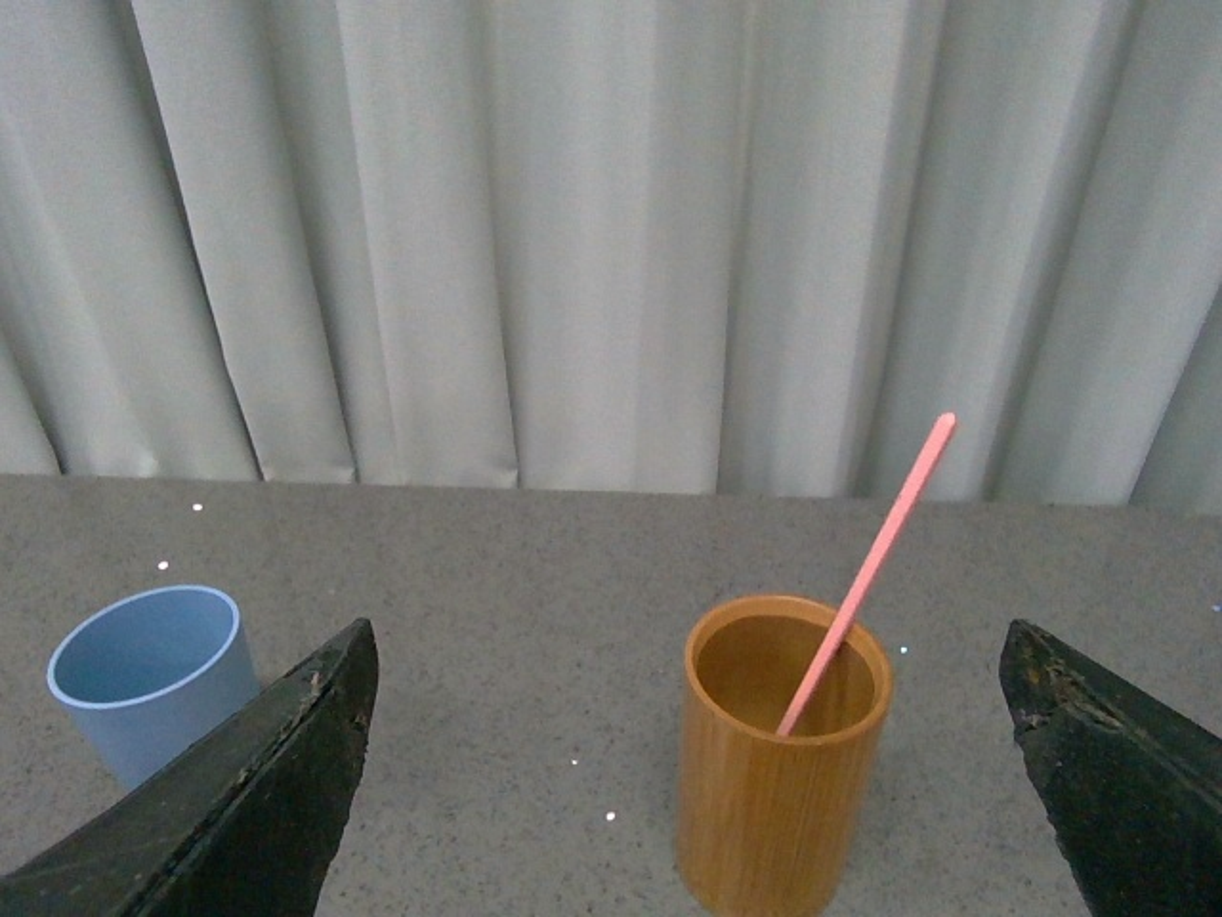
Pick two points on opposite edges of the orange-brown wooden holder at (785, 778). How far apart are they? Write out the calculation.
Physical span ≈ 7.6 cm
Edges: (680, 751), (871, 762)
Span in pixels = sqrt((871 - 680)^2 + (762 - 751)^2) = 191 px
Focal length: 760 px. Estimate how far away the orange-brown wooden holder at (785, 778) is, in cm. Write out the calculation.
Depth = focal length * physical span / span in pixels = 760 * 7.6 / 191 = 30.2 cm
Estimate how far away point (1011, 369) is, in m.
0.59
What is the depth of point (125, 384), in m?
0.62
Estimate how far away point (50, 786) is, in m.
0.40
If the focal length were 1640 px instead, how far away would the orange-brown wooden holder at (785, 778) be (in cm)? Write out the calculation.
Depth = focal length * physical span / span in pixels = 1640 * 7.6 / 191 = 65.3 cm
